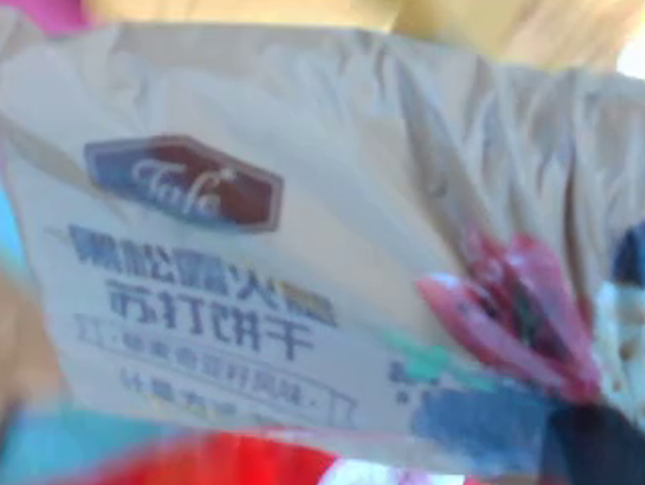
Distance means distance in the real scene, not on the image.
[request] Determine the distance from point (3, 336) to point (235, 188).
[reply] 23.1 cm
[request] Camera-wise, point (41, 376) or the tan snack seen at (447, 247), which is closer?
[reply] the tan snack seen at (447, 247)
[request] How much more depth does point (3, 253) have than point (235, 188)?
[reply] 21.3 cm
